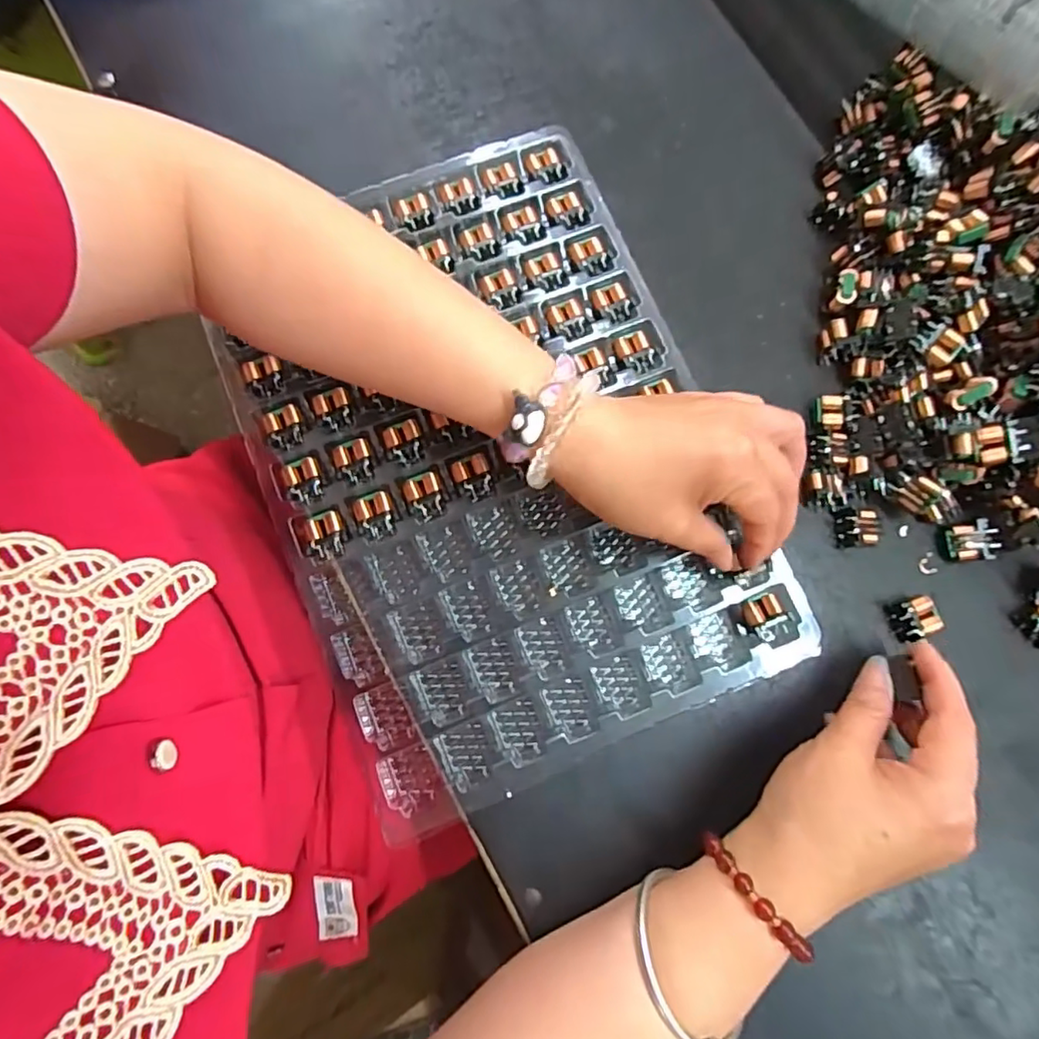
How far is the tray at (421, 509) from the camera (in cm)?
31.8
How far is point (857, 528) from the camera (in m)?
0.31
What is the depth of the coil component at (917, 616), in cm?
30.9
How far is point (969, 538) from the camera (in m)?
0.31
